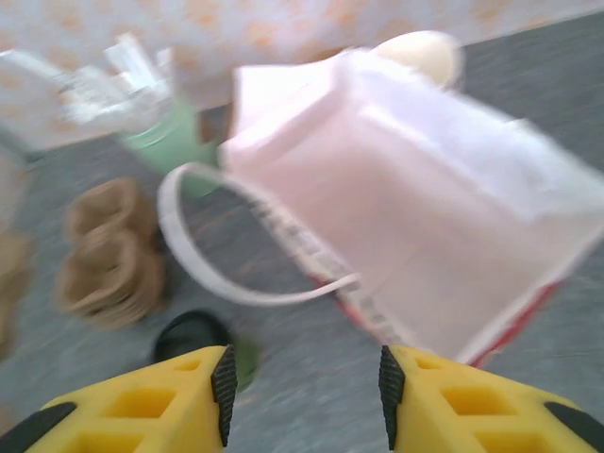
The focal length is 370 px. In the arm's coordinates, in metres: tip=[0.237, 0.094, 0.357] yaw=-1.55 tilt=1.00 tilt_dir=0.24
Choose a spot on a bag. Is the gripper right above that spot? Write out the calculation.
Bag: pixel (445, 268)
Spot straight below the gripper: (414, 410)
Offset right in the picture ~ 0.056 m
Offset up in the picture ~ 0.151 m
Picture right, in the arm's axes = (cos(yaw), sin(yaw)) = (cos(-1.55), sin(-1.55)) = (0.021, -1.000)
Picture up, in the arm's axes = (-sin(yaw), cos(yaw)) = (1.000, 0.021)
Move = offset right * picture right + offset up * picture up = 0.056 * (0.021, -1.000) + 0.151 * (1.000, 0.021) = (0.152, -0.053) m
Target = tip + move = (0.237, 0.094) + (0.152, -0.053) = (0.389, 0.041) m
Length of the move = sqrt(0.152**2 + (-0.053)**2) = 0.161 m
Lined up (within 0.02 m)? 0.161 >= 0.02, so no
